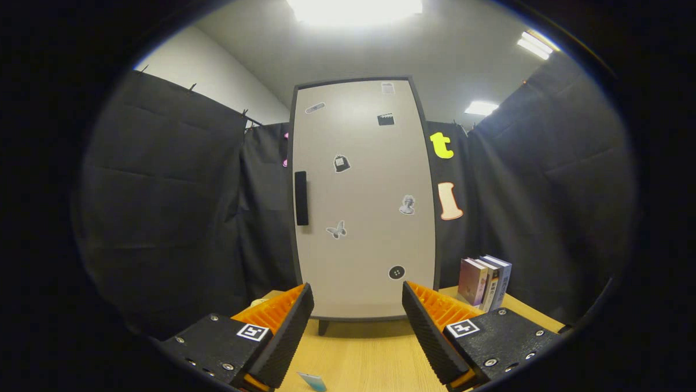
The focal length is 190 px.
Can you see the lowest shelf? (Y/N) N
Let me know the depth of the closed cabinet. Report lengths in cm. 45.3 cm
